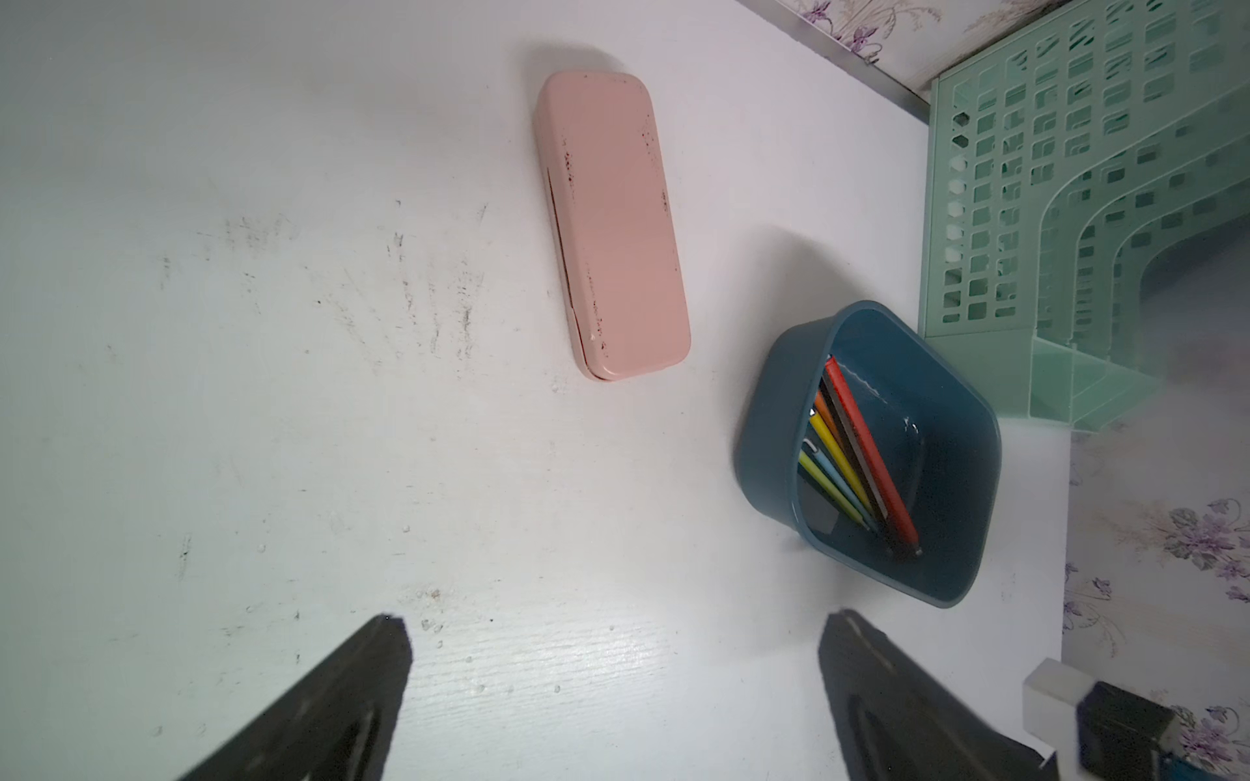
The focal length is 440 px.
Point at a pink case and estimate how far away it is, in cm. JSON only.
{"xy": [592, 118], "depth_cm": 24.6}
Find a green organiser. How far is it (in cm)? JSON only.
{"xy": [1091, 123], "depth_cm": 34.4}
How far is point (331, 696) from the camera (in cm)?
7.1
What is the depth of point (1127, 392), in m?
0.48
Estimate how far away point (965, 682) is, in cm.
48.2
